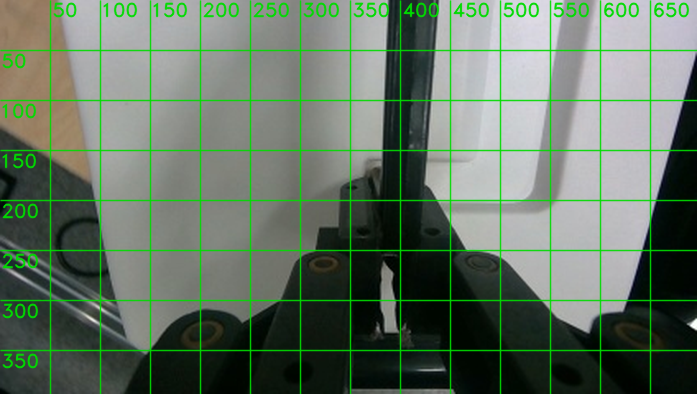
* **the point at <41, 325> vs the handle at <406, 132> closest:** the handle at <406, 132>
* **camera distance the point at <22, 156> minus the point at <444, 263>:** 0.79 meters
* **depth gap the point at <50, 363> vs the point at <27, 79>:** 0.70 meters
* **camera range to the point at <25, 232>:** 0.91 meters
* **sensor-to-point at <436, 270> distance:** 0.08 meters
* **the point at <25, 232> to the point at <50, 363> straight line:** 0.37 meters
